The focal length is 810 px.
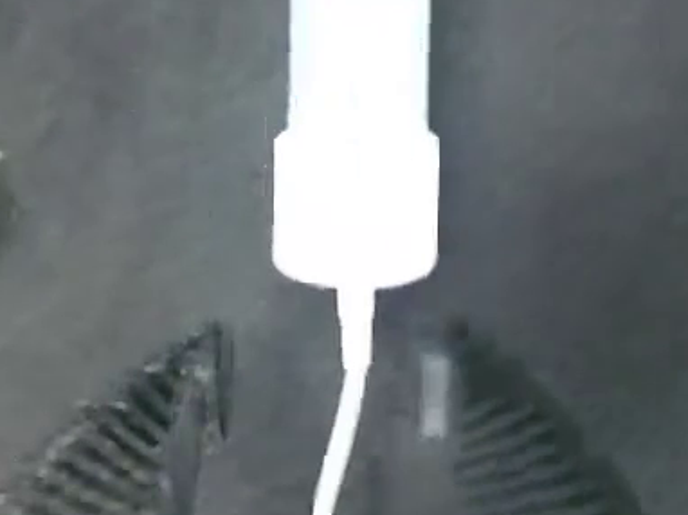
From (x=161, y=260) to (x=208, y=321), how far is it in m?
0.01

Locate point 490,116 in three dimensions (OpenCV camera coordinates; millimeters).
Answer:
(24, -24, 135)

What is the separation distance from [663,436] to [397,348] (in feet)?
0.18

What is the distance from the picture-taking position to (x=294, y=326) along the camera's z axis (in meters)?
0.15

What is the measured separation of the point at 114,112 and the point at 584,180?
80 millimetres

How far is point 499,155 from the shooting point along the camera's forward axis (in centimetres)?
13.8

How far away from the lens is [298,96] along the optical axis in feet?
0.42

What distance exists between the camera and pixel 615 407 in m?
0.16

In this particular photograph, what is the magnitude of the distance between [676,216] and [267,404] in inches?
3.22

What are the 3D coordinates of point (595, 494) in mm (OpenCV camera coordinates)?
(29, 28, 96)

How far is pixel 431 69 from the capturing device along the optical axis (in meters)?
0.13

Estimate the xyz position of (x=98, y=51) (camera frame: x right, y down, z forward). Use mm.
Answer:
(-39, -33, 130)

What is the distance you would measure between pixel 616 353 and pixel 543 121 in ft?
0.16

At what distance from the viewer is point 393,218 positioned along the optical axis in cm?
12.6

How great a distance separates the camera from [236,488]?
163 millimetres

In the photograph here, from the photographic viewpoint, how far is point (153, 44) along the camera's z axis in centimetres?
13.0

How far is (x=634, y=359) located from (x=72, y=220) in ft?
0.35

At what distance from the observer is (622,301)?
148 millimetres
